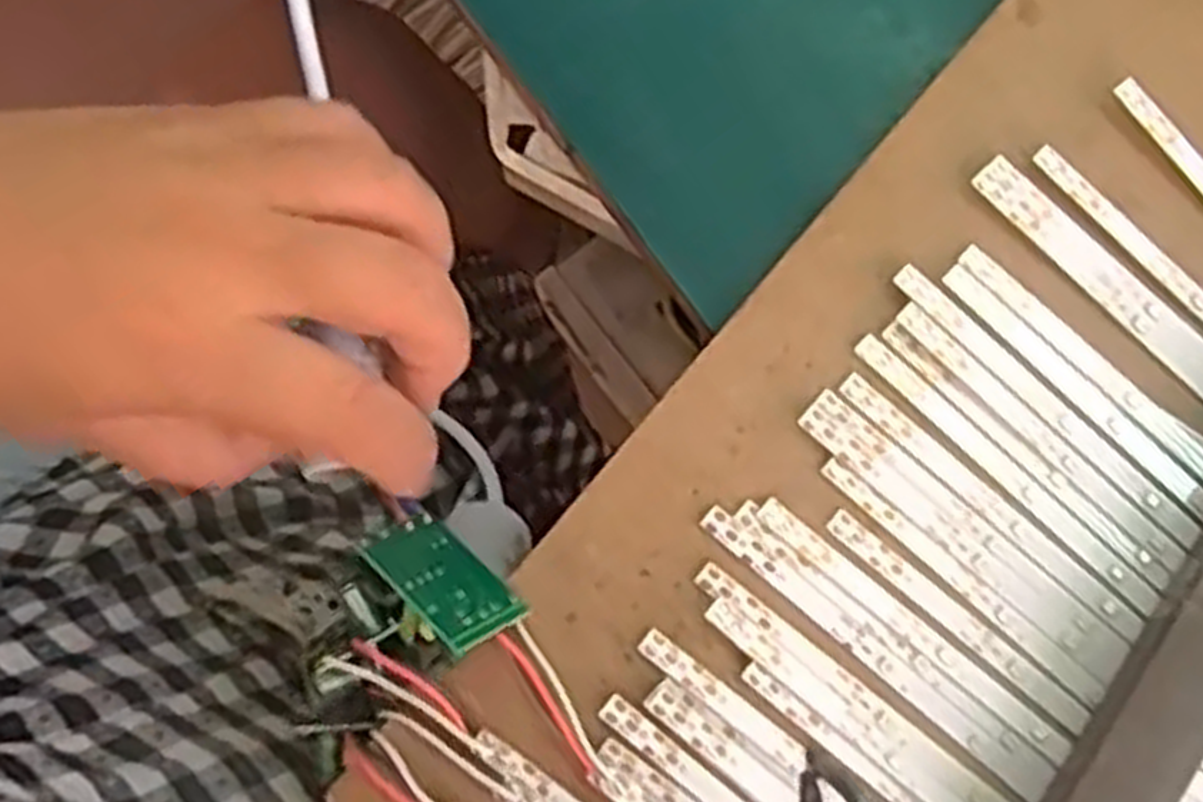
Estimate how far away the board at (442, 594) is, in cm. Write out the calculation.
Opposite edges: (389, 525), (488, 639)
Physical span ~ 3.3 cm
Apparent span = sqrt((488 - 389)**2 + (639 - 525)**2) = 151 px
Focal length ~ 1130 px
Depth = focal length * physical span / apparent span = 1130 * 3.3 / 151 = 24.7 cm
